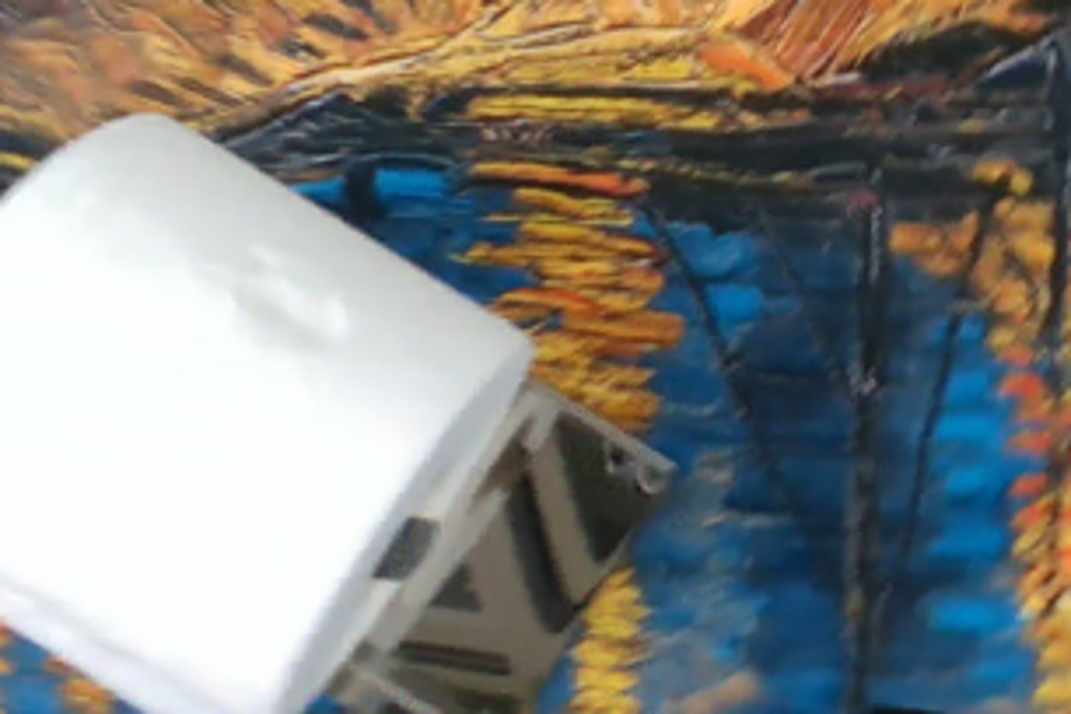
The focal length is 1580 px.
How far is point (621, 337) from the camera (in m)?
0.448
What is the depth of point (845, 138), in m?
0.440
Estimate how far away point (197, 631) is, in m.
0.344
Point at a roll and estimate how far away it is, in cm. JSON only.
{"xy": [194, 393], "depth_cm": 33.9}
